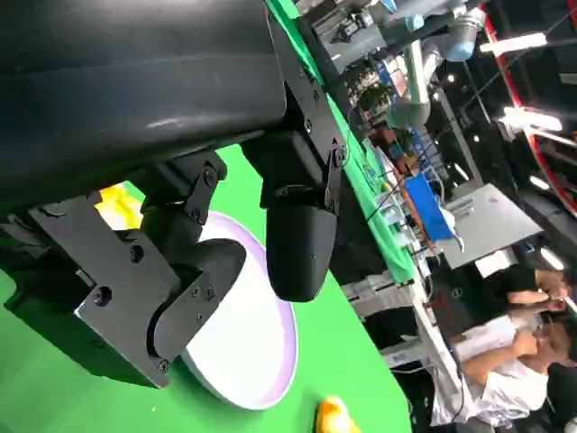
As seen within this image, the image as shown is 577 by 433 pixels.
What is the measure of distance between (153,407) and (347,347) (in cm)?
42.2

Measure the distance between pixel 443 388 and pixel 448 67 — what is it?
4732 millimetres

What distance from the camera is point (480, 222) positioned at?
140.8 centimetres

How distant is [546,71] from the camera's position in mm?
4196

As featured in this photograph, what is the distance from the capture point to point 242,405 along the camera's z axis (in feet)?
0.930

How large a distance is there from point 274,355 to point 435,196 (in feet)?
3.035

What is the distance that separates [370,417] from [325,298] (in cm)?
19.9

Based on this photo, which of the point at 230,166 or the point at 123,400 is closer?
the point at 123,400

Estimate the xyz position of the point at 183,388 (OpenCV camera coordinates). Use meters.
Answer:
(-0.084, 0.131, 0.271)

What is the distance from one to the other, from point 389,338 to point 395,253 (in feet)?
1.659

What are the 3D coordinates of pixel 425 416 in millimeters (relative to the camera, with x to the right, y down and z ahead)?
(484, 728, 1284)

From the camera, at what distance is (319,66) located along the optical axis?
3.695ft

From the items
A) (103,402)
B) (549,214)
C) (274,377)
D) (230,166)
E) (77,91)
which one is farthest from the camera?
(549,214)

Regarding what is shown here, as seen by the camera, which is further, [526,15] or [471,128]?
[471,128]

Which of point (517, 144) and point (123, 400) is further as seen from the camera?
point (517, 144)

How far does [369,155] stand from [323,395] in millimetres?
1115

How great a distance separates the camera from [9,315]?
7.52 inches

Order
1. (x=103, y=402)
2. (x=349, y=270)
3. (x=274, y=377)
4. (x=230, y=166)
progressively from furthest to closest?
(x=349, y=270) > (x=230, y=166) > (x=274, y=377) > (x=103, y=402)

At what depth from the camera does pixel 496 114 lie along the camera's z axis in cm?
488.3

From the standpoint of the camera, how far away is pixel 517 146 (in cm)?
495.1

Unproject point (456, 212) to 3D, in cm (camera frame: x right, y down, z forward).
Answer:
(71.6, -2.4, 155.3)

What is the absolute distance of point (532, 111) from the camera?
14.967 ft

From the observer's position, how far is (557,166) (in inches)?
187.21
